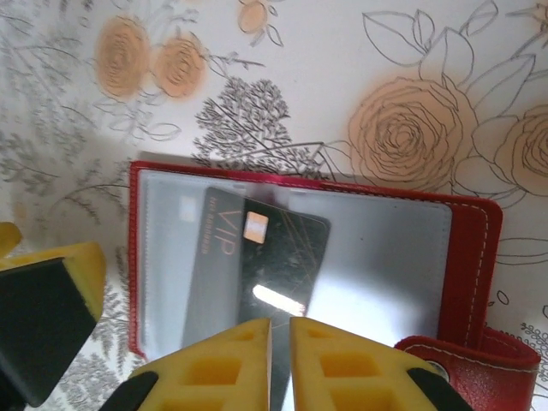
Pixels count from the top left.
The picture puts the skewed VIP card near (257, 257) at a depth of 0.14 m.
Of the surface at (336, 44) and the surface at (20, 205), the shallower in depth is the surface at (336, 44).
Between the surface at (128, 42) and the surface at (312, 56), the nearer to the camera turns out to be the surface at (312, 56).
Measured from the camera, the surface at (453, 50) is 0.10 m away.
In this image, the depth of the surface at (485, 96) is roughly 0.10 m.
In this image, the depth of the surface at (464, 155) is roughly 0.10 m.
